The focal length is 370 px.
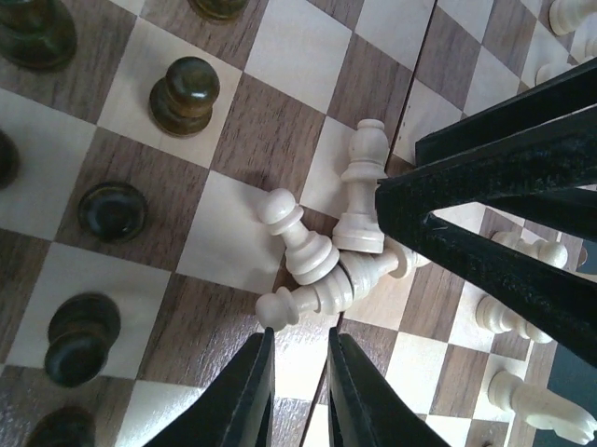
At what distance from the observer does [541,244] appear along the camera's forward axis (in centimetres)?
14.5

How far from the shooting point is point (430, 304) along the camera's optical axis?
0.15 metres

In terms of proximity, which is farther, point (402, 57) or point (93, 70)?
point (402, 57)

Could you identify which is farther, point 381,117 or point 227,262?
point 381,117

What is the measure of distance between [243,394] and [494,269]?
6.6 cm

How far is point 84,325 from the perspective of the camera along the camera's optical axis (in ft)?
0.24

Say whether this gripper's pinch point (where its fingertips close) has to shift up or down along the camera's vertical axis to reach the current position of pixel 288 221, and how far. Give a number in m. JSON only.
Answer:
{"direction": "up", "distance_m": 0.034}

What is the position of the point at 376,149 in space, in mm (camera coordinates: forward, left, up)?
(118, -25, 25)

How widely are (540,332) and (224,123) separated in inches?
5.45

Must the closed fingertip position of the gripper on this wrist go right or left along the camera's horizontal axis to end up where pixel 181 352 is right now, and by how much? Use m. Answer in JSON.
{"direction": "left", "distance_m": 0.034}

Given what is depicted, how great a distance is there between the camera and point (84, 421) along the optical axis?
0.09 meters

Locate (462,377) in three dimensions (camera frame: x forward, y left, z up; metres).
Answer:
(0.159, -0.071, -0.067)

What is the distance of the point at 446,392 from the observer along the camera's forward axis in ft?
0.51

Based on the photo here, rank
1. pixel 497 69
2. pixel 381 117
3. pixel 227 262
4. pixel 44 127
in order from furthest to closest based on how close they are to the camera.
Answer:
pixel 497 69
pixel 381 117
pixel 227 262
pixel 44 127

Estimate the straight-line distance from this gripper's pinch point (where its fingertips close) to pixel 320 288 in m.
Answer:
0.02

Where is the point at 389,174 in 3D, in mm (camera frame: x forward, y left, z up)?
(132, -32, 19)

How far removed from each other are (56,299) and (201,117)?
5.8 centimetres

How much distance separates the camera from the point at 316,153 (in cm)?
11.9

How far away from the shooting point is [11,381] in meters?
0.09

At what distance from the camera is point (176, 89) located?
7.5cm

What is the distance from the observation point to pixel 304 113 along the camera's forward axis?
116 millimetres

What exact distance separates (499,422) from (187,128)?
0.19m

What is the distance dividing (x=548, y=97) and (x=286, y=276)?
91 mm

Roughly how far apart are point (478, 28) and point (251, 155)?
0.11m

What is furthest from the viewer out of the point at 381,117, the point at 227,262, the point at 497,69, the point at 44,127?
the point at 497,69

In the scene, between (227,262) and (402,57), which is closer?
(227,262)

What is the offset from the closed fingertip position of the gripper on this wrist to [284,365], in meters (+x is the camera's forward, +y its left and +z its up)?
(0.023, 0.006, -0.012)
